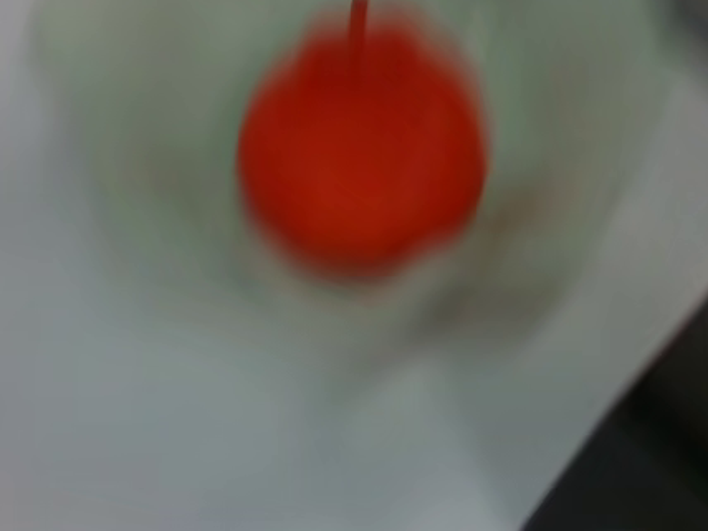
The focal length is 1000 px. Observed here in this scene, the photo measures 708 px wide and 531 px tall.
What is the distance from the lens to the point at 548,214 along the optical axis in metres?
0.364

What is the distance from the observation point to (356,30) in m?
0.313

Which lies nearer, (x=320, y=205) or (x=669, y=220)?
(x=320, y=205)

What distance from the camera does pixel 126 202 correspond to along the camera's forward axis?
35.8 cm

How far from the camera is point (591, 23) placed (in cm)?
36.0

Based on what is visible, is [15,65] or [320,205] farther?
[15,65]

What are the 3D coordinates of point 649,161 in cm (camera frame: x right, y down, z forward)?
(11.2, -4.0, 37.7)

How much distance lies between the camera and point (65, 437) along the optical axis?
0.319 m

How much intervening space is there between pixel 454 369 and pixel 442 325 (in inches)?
0.65

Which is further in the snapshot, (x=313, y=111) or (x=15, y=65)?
(x=15, y=65)

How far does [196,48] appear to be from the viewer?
37.5 cm

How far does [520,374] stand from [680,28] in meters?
0.169

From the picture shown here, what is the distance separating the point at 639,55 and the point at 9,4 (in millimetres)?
240

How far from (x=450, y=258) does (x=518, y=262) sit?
2.4cm

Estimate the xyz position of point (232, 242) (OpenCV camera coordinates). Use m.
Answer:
(-0.043, -0.008, 0.354)

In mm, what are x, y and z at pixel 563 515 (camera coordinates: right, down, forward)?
(63, 75, 301)

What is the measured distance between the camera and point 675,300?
1.155 feet

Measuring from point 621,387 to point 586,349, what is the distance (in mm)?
17

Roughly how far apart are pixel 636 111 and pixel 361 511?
17.4cm

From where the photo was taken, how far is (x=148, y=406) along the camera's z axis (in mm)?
325

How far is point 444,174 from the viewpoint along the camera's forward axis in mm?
318
